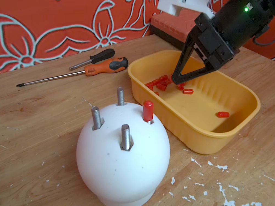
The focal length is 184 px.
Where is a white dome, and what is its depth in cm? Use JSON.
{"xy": [122, 161], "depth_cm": 18.4}
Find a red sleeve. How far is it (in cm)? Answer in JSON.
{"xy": [147, 111], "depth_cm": 20.0}
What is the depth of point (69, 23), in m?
0.514
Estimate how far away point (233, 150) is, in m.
0.329
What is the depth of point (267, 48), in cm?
67.3
